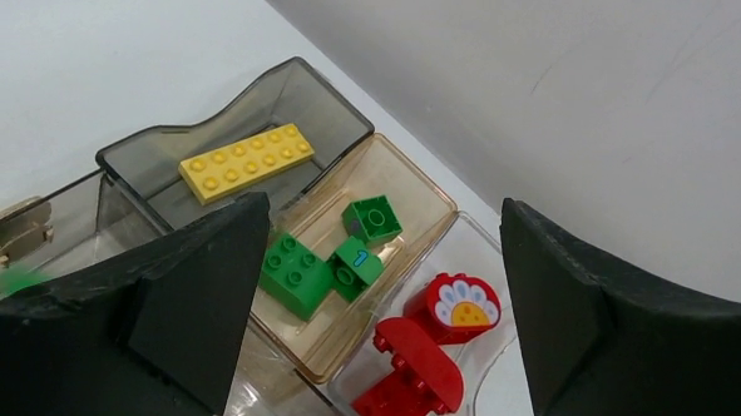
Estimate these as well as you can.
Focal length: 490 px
- If objects in the photo were listed from top to bottom, which of the yellow brick located at <232, 168> or the lego brick located at <296, 278> would come earlier?
= the yellow brick
- If the green brick located at <357, 268> stays put and the yellow brick located at <232, 168> is nudged so they separate, which way is the yellow brick located at <232, 168> nudged, right or left, as the camera sees it?
= left
- If this picture were rotated 180 degrees, would the green brick located at <357, 268> end up to the left or right of the yellow brick located at <232, 168>?
= left
